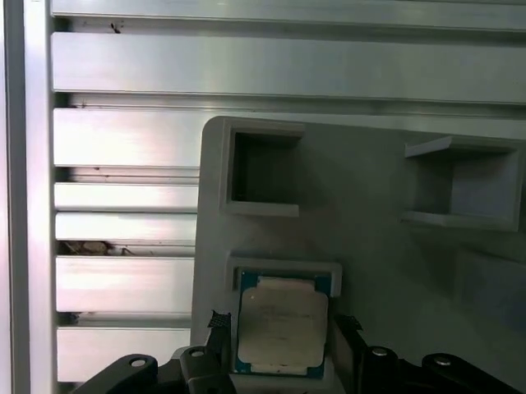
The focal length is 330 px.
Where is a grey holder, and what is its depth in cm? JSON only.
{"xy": [468, 176], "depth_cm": 15.9}
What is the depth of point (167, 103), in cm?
17.5
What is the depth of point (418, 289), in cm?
17.6
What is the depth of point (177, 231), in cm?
17.7
